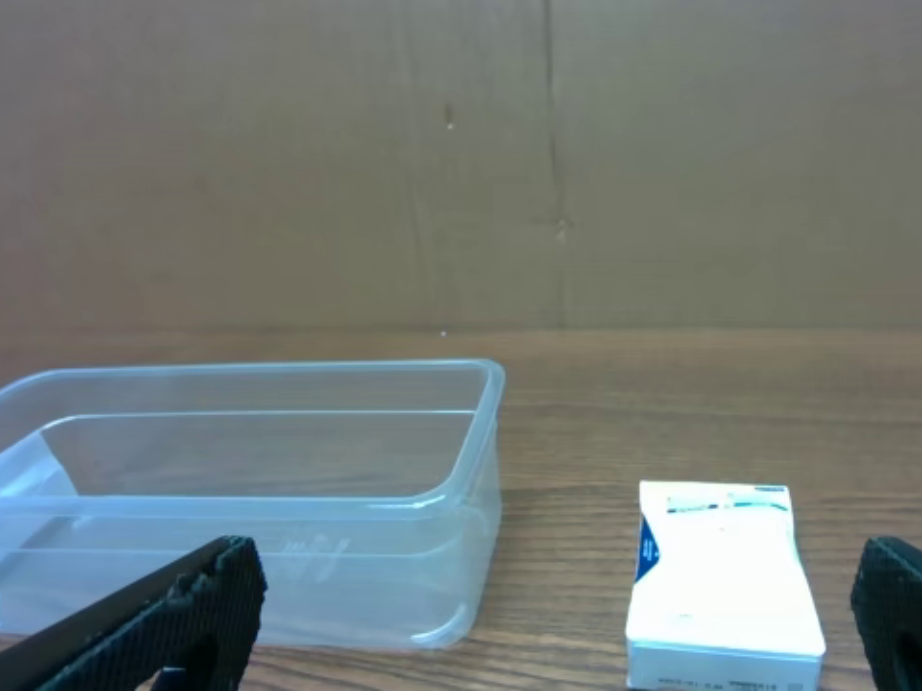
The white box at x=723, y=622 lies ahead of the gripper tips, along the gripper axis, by 0.12 m.
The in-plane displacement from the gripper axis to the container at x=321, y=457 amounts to 0.15 m to the left and 0.17 m down.
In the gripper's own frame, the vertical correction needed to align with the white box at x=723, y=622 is 0.14 m down.
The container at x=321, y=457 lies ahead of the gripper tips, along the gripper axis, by 0.27 m.
